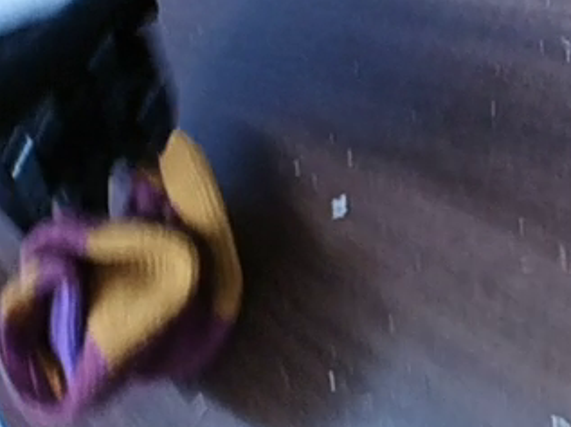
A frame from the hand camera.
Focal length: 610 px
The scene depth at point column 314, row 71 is 7.8 in.
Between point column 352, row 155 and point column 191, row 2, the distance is 5.8 in.
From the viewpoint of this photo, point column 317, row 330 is 6.2 in away.
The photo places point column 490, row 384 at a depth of 4.8 in.
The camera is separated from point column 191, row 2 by 10.9 in.
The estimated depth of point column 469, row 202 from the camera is 5.6 in.
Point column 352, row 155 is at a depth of 6.8 in.
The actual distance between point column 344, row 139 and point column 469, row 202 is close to 1.9 in.
